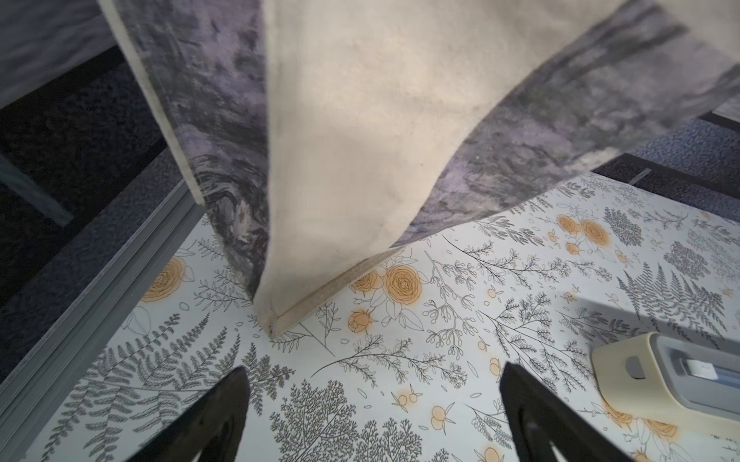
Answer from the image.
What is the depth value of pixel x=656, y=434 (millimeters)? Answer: I'd estimate 237 millimeters.
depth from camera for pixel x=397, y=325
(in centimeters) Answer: Maybe 24.1 centimeters.
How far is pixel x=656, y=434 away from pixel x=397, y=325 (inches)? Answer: Roughly 10.0 inches.
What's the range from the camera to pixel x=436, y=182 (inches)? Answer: Roughly 5.5 inches.
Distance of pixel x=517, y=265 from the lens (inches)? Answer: Around 12.0 inches.
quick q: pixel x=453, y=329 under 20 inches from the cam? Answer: yep
